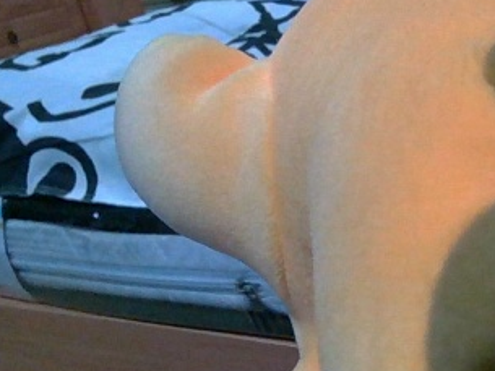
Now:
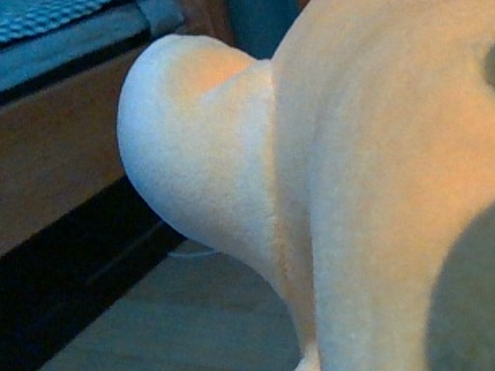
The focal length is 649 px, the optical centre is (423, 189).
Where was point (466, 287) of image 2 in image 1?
moved
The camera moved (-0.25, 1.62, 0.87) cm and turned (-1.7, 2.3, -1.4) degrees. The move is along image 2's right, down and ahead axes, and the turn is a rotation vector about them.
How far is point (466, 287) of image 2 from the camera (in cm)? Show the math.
Same point in image 1: it moved, so can't triangulate
Depth ≈ 9.3 cm
